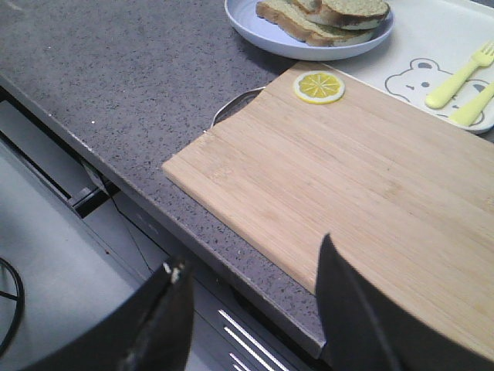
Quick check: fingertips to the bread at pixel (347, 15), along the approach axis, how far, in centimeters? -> Estimated 38.8 cm.
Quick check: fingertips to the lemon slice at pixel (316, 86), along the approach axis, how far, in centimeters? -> Estimated 35.0 cm.
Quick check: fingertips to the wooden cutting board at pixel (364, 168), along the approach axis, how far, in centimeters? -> Estimated 24.9 cm.
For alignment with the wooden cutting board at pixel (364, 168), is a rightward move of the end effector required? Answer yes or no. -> Yes.
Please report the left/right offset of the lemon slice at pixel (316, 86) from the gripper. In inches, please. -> Around 3.0 in right.
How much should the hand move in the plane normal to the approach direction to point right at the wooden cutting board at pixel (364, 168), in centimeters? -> It's 11.1 cm right and 5.0 cm down in the gripper's frame.
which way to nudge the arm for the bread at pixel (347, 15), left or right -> Right, as far as I can tell.
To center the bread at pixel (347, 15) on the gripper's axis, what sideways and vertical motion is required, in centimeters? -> To line the gripper up with the bread at pixel (347, 15) in its own frame, it should move 11.4 cm right and 9.0 cm up.
